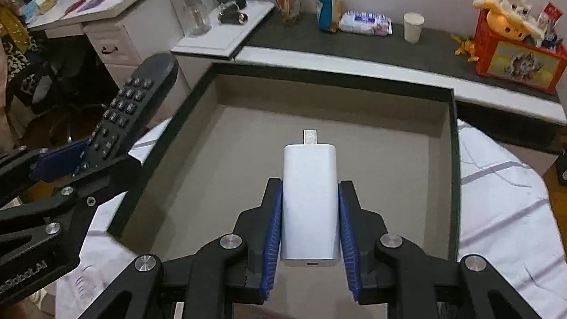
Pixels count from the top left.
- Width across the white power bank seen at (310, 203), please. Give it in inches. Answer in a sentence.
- The white power bank seen at (310, 203) is roughly 0.9 inches across.
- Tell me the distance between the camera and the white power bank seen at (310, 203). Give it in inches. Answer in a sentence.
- From the viewpoint of this photo, the white power bank seen at (310, 203) is 4.3 inches away.
